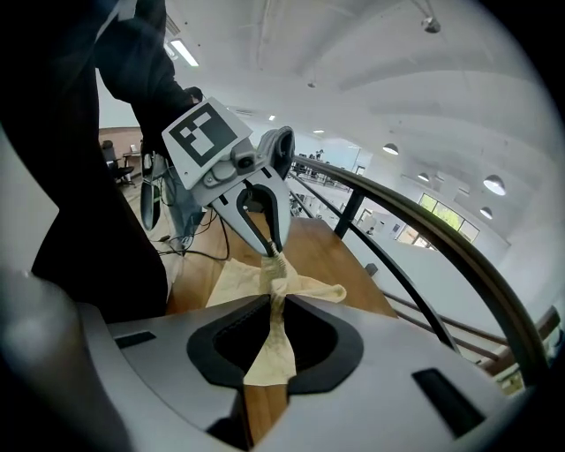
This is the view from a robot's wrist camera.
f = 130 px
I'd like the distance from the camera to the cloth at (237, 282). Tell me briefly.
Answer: Close to 294 mm.
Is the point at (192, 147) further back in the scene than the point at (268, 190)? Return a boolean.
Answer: false
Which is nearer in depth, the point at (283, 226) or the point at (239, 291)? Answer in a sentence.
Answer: The point at (283, 226) is the nearer one.
